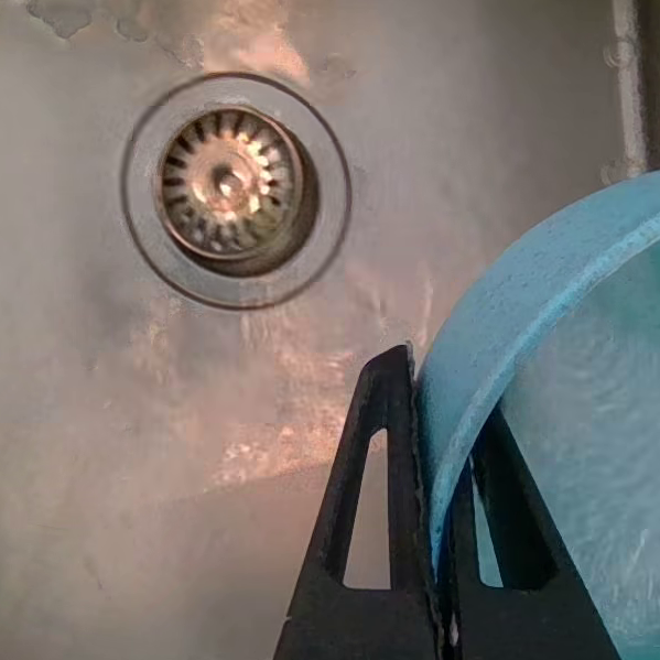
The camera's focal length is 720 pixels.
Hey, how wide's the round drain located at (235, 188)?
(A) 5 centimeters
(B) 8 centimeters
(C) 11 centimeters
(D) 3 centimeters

(C) 11 centimeters

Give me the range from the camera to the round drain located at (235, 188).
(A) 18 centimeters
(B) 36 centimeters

(B) 36 centimeters

